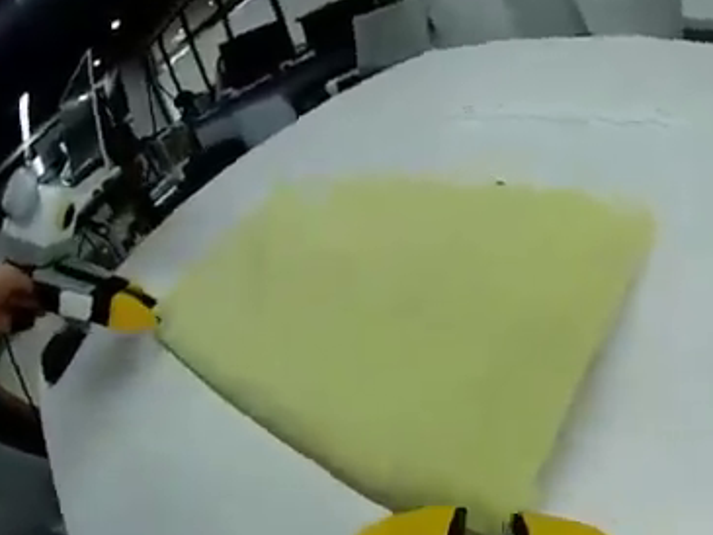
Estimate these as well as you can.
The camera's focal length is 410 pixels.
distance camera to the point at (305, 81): 2138 mm
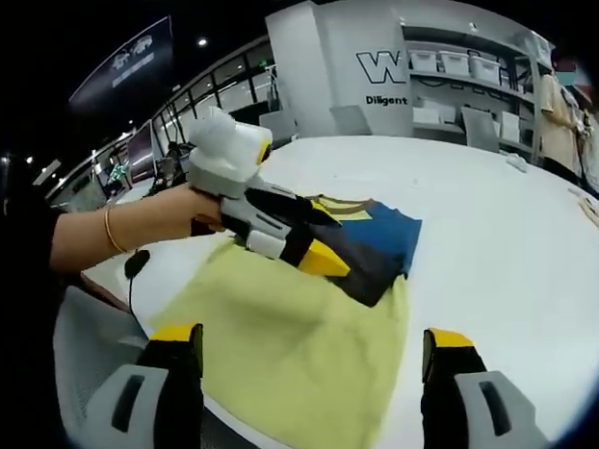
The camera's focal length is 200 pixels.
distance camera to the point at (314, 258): 178 mm
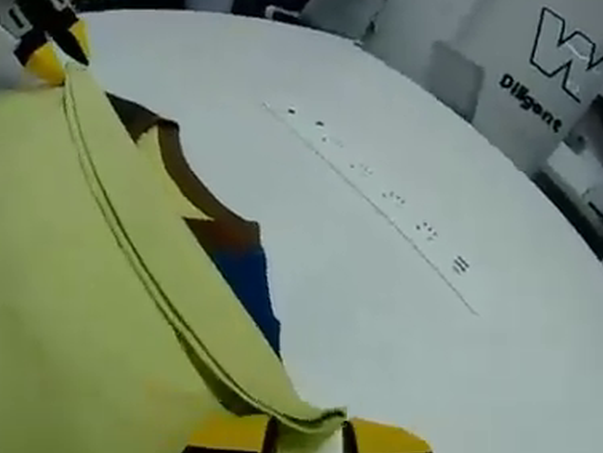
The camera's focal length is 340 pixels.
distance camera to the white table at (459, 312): 222 mm
